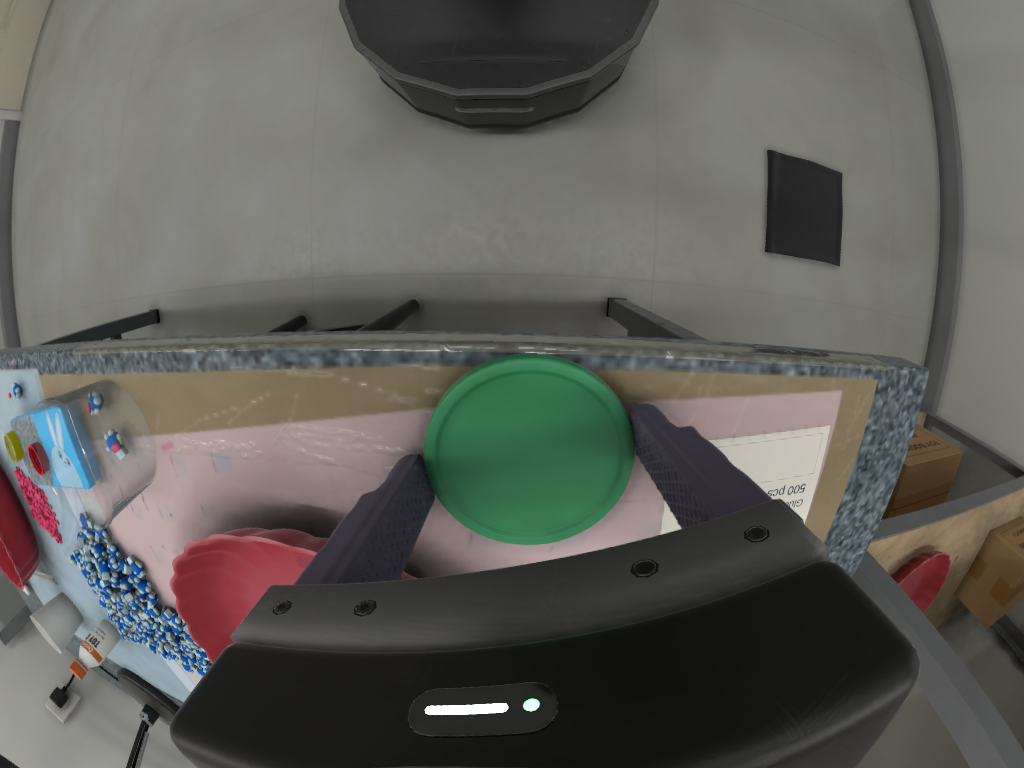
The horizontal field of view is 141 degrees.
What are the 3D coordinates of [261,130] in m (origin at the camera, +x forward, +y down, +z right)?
(0.775, -0.639, -0.632)

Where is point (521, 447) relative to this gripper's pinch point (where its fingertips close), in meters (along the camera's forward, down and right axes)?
(-0.004, -0.005, -0.003)

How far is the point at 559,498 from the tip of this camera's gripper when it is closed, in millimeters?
26

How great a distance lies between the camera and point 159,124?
0.74 metres

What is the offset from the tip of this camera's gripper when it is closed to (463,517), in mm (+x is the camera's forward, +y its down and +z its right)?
(5, 31, -30)

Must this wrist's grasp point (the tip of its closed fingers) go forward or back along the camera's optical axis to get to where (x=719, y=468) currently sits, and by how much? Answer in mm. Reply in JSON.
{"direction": "back", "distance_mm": 79}

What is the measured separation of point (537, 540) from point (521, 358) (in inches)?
3.56

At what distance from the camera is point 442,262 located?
0.88 metres

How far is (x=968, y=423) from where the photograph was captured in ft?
2.33

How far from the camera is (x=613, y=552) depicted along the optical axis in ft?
0.22

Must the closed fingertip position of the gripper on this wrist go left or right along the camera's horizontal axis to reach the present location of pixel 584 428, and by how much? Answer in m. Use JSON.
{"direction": "right", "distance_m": 0.023}

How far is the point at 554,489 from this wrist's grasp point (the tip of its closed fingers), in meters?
0.02

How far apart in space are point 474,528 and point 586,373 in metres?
0.09

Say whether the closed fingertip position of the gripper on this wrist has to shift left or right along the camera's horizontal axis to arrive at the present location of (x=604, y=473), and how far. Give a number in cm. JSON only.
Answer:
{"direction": "right", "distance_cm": 3.4}

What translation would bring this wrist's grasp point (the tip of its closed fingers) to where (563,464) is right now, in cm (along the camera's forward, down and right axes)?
(-0.2, 0.4, 1.5)

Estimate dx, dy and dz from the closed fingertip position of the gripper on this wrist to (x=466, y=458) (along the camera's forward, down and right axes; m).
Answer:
(-0.002, 0.001, -0.028)

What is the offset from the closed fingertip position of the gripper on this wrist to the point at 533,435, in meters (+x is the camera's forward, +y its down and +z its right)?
(-0.006, -0.010, 0.002)

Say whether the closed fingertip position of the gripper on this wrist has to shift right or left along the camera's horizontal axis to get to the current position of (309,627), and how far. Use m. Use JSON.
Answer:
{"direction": "left", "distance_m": 0.045}

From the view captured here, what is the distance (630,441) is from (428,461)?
0.09m

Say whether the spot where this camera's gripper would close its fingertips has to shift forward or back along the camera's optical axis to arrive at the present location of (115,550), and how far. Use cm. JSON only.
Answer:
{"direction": "forward", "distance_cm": 4.3}
